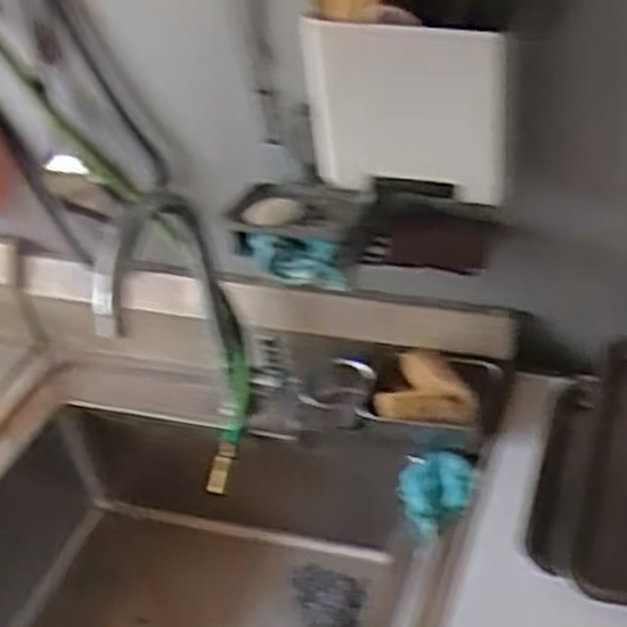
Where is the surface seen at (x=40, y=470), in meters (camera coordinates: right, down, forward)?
(-0.354, 0.211, 1.242)

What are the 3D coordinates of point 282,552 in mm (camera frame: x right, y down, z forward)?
(-39, 304, 1136)

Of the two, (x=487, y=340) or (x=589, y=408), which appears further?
(x=487, y=340)

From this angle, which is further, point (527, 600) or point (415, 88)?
point (415, 88)

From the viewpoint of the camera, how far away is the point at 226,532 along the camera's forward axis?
1179 mm

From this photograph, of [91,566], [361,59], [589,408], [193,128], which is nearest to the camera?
[361,59]

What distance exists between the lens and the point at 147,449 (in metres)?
1.138

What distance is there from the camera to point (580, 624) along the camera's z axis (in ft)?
2.203

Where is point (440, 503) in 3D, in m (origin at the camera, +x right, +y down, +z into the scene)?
(0.131, 0.197, 0.907)

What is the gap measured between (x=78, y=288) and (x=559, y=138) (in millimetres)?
639

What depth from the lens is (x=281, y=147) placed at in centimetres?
94.8

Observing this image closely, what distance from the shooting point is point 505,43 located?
74.4 centimetres

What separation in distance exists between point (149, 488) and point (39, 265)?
30.7cm

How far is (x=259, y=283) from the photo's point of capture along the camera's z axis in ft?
3.515

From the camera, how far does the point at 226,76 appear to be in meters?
0.939

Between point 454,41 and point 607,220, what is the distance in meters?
0.240

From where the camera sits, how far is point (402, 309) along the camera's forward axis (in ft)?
3.343

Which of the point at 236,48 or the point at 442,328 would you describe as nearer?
the point at 236,48

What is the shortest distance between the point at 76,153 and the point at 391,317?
14.99 inches

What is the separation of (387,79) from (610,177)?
22.6 centimetres

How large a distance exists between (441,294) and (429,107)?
9.20 inches

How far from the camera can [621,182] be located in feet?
2.723

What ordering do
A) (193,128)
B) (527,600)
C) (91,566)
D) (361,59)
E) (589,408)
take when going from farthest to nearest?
(91,566), (193,128), (589,408), (361,59), (527,600)
